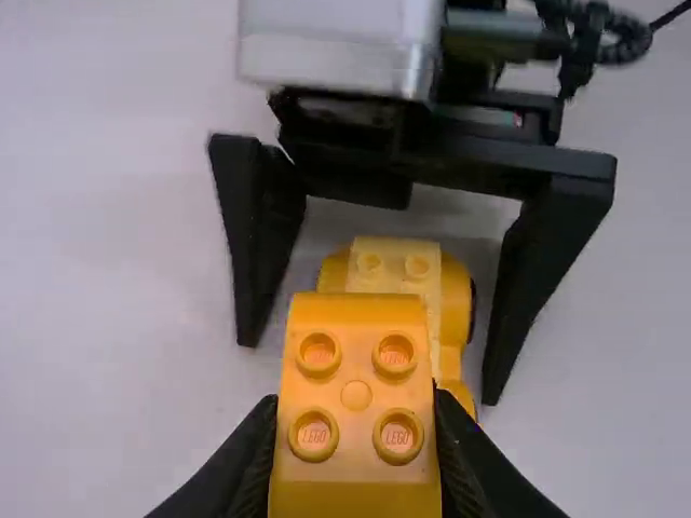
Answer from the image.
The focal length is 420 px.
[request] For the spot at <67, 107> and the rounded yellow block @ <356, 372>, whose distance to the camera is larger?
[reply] the spot at <67, 107>
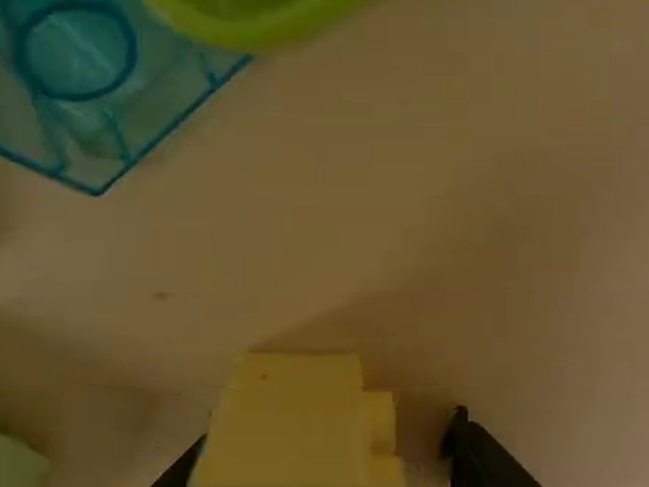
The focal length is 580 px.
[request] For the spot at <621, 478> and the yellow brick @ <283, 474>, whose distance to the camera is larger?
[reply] the spot at <621, 478>
